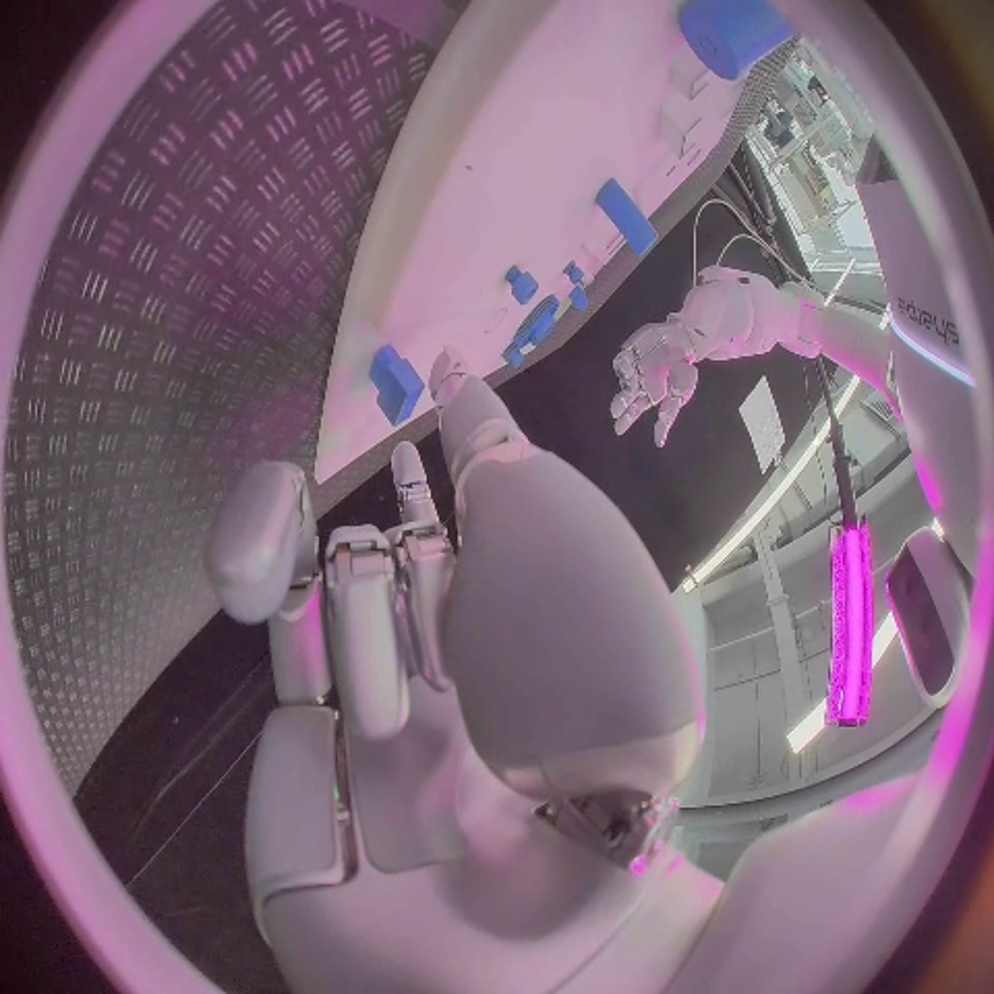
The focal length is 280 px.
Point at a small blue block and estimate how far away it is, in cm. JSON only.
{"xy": [398, 384], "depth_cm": 12.0}
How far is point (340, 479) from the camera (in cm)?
21.0
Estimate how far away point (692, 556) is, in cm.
106.5
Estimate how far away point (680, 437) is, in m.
0.969
